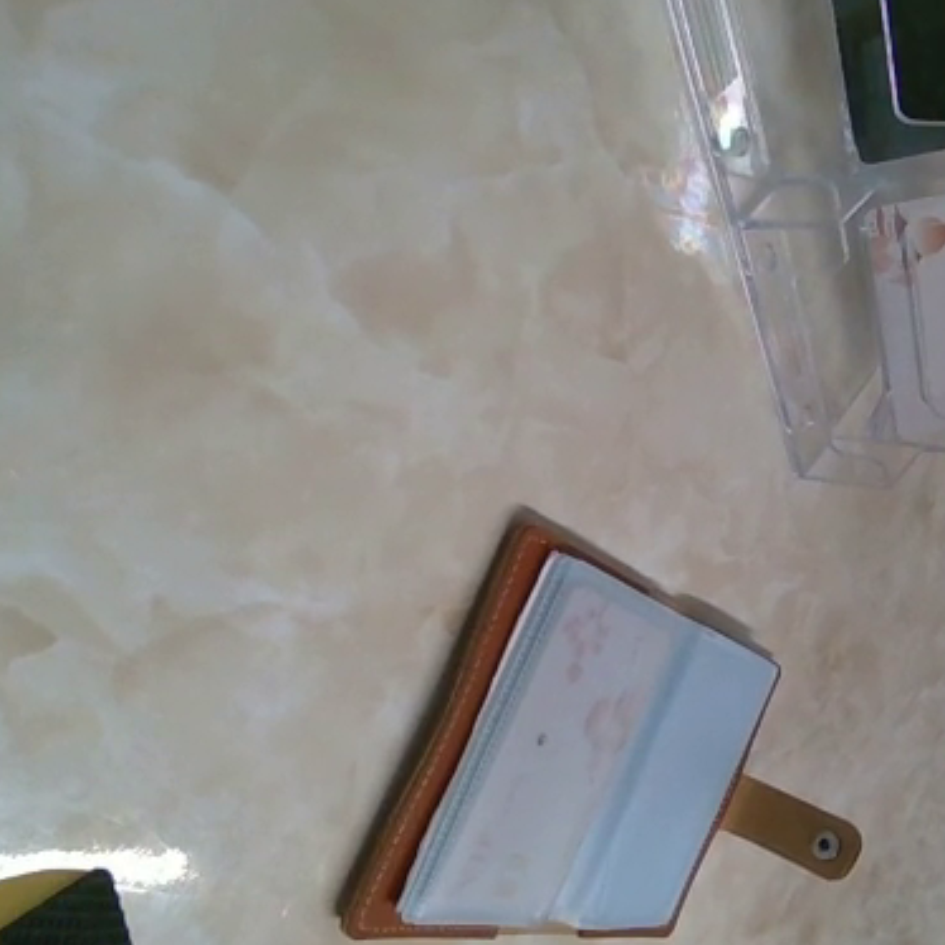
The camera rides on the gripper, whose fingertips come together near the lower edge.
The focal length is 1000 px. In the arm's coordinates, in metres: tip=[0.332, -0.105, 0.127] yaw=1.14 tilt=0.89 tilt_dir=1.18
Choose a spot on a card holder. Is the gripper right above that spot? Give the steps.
Card holder: at (572, 759)
Spot straight below the gripper: (65, 594)
Offset right in the picture ≈ 0.109 m
Offset up in the picture ≈ -0.085 m
Picture right, in the arm's axes = (cos(yaw), sin(yaw)) = (cos(1.14), sin(1.14)) = (0.418, 0.909)
Picture up, in the arm's axes = (-sin(yaw), cos(yaw)) = (-0.909, 0.418)
Move = offset right * picture right + offset up * picture up = 0.109 * (0.418, 0.909) + (-0.085) * (-0.909, 0.418) = (0.123, 0.064) m
Target = tip + move = (0.332, -0.105) + (0.123, 0.064) = (0.455, -0.041) m
Distance to move = sqrt(0.123^2 + 0.064^2) = 0.139 m
Lined up (within 0.02 m)? 0.139 >= 0.02, so no
